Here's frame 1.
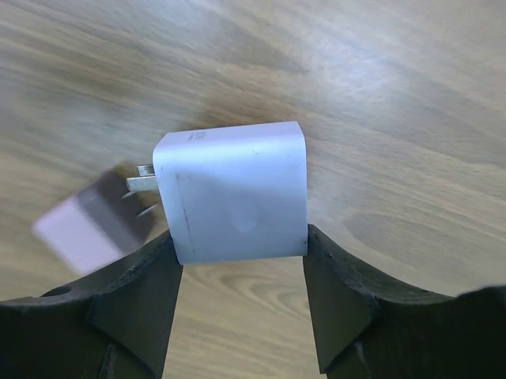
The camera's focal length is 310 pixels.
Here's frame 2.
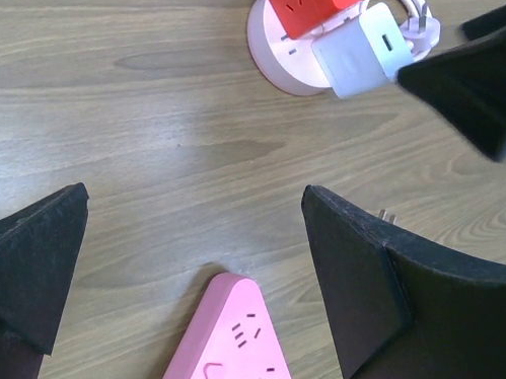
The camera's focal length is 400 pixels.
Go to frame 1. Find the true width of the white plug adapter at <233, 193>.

0.056 m

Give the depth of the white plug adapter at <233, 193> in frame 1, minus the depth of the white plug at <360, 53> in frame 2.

-0.163 m

